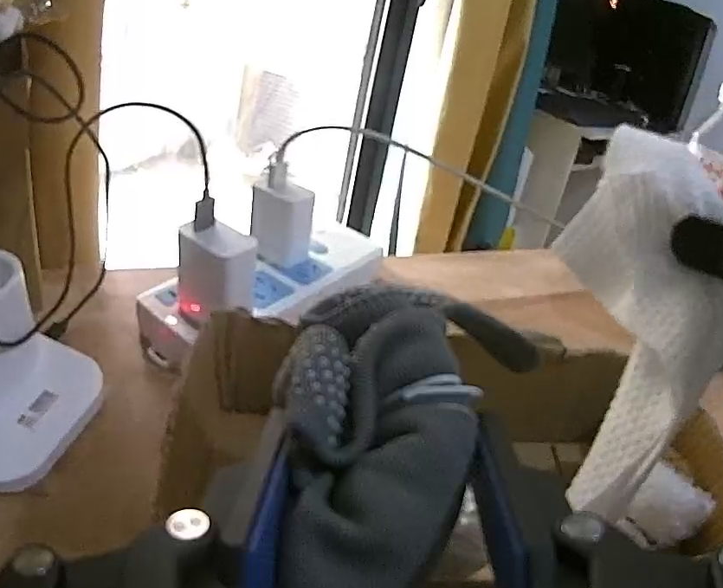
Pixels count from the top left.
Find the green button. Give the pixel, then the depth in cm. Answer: I don't see a green button.
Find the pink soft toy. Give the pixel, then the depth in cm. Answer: No pink soft toy in view, so I can't say.
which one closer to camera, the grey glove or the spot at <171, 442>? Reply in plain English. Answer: The grey glove is the nearer one.
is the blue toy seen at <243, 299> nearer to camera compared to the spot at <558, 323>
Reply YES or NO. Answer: I can't see the blue toy here.
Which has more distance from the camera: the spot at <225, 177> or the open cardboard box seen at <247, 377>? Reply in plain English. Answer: It's the spot at <225, 177>.
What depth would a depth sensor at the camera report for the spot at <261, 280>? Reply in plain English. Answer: Depth: 35.3 centimetres.
